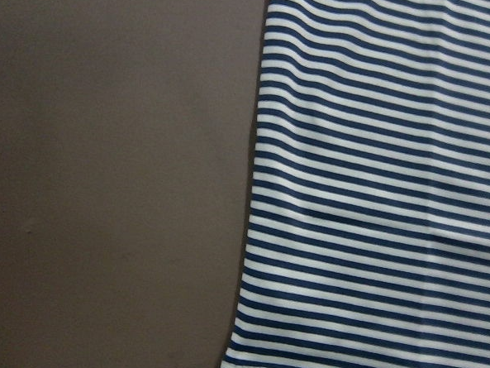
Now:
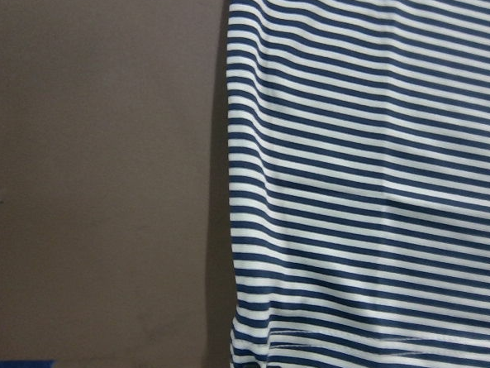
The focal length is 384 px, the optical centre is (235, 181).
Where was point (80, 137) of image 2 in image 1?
[111, 165]
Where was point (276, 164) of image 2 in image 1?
[315, 195]
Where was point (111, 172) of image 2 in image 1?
[143, 202]
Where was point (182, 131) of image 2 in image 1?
[217, 159]
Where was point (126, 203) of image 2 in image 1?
[158, 235]
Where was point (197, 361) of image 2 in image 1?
out of view
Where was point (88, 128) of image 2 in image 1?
[119, 156]
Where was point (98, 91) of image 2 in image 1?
[131, 117]
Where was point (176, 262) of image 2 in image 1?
[209, 298]
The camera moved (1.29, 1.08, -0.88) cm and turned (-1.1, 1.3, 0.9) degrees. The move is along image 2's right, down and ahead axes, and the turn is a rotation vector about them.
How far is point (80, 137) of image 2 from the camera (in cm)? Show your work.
Match in image 1: (111, 165)
Lens distortion: small
Corrected for the turn = (111, 165) rotated by (1.1, -1.3, -0.9) degrees = (101, 159)
Disparity in y = 159 - 137 = 22 px
Pixels from centre = 159 - 181 = -22 px
Depth = (focal length * move down - pixels from centre * move ahead) / disparity = (384 * 1.08 - (-22) * (-0.88)) / 22 = (414.72 - 19.36) / 22 = 395.36 / 22 = 18.0 cm
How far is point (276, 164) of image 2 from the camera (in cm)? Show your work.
Match in image 1: (315, 195)
Lens distortion: small
Corrected for the turn = (315, 195) rotated by (1.1, -1.3, -0.9) degrees = (306, 186)
Disparity in x = 306 - 276 = 30 px
Pixels from centre = 306 - 235 = 71 px
Depth = (focal length * move right - pixels from centre * move ahead) / disparity = (384 * 1.29 - 71 * (-0.88)) / 30 = (495.36 - (-62.48)) / 30 = 557.84 / 30 = 18.6 cm
